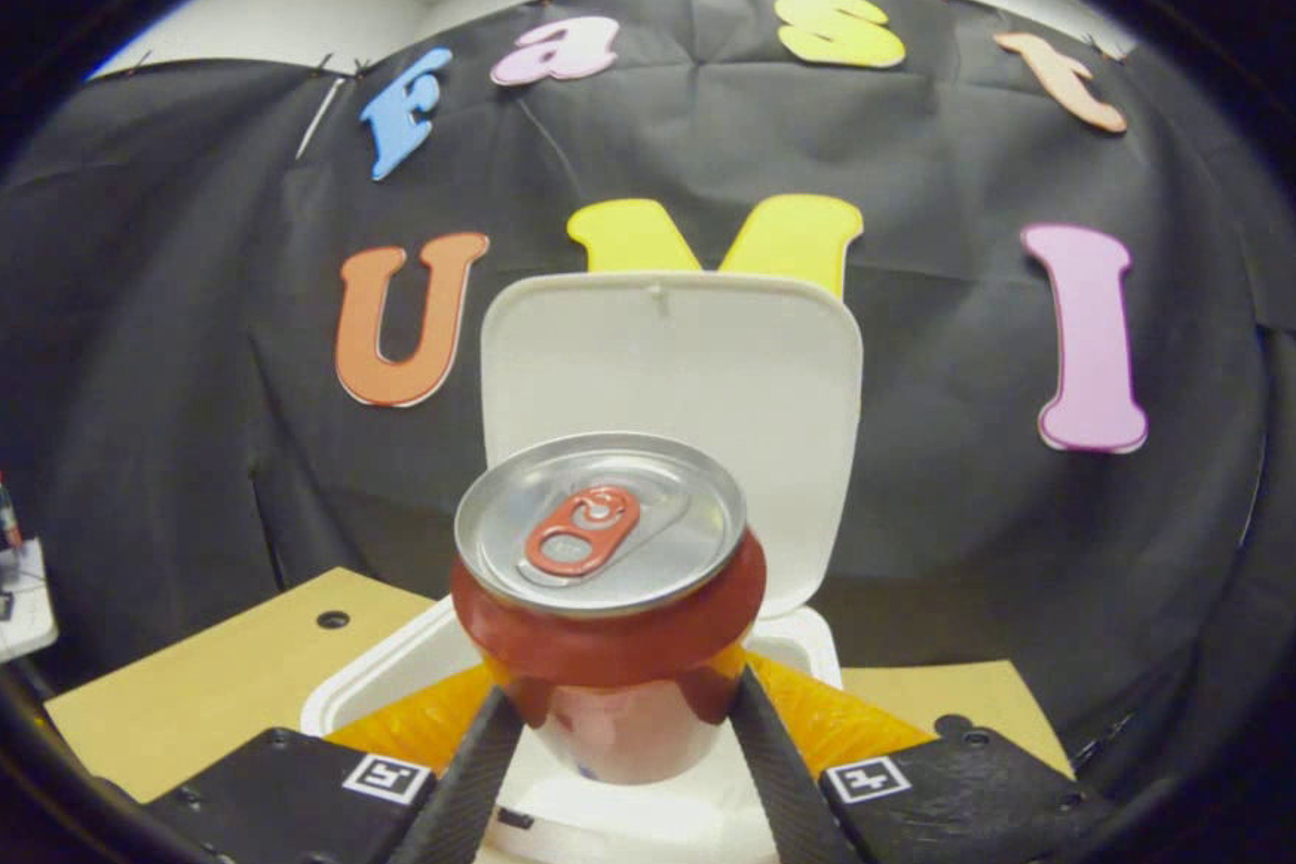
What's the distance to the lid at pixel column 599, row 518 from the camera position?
0.086 metres
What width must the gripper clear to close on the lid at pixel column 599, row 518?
0.054 metres
